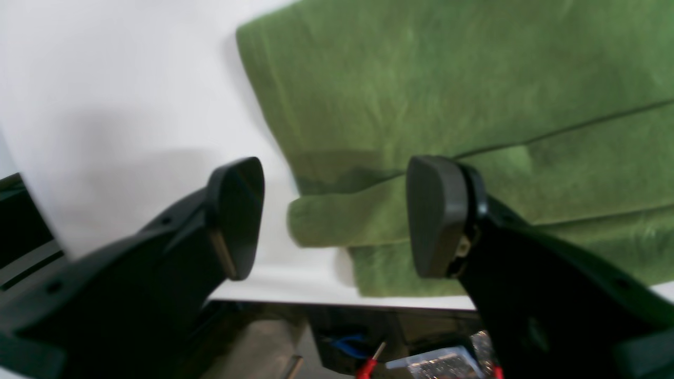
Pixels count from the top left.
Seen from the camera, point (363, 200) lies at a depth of 18.1 cm.
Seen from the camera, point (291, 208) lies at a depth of 20.3 cm.
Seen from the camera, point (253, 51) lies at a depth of 17.2 cm.
